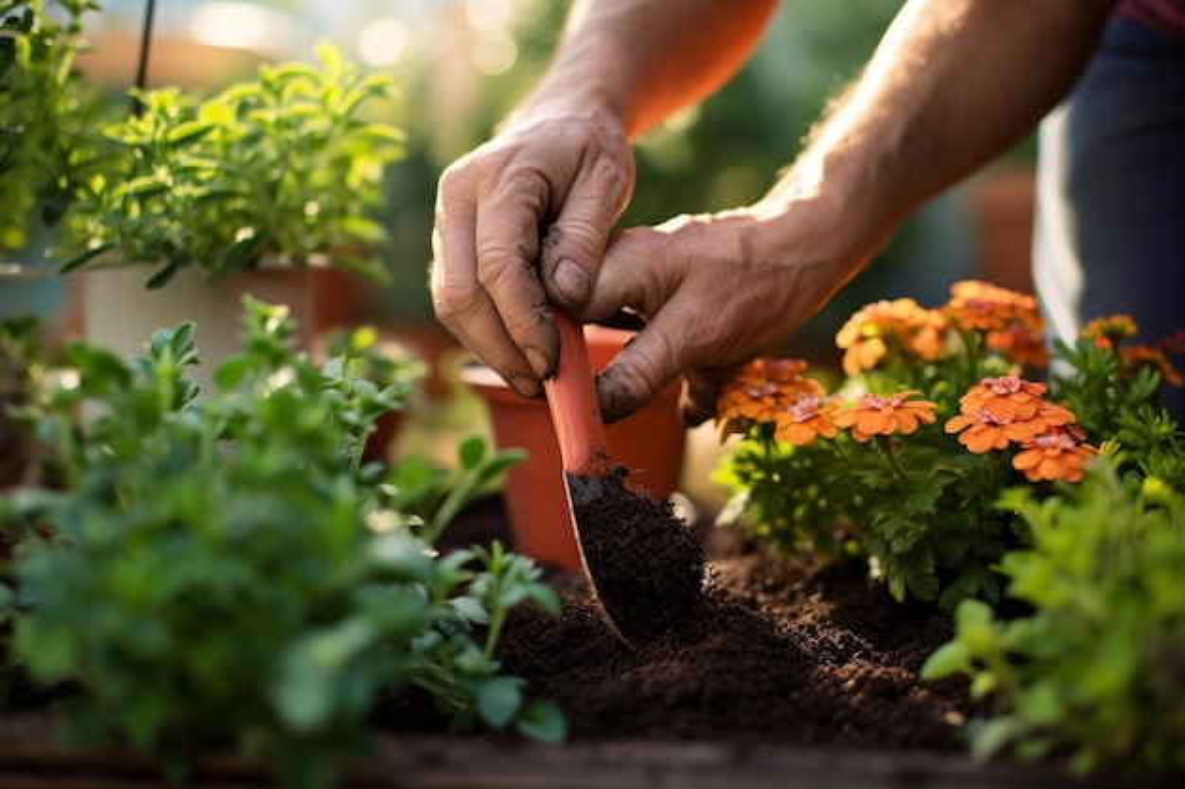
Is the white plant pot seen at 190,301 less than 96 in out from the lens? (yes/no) yes
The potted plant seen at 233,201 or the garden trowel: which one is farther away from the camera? That's the potted plant.
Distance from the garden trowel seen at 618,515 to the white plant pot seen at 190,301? It comes to 14.3 in.
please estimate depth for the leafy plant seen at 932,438 It's roughly 40.1 in from the lens.
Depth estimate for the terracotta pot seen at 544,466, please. It's about 46.0 in away.
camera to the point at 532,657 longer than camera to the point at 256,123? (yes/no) no
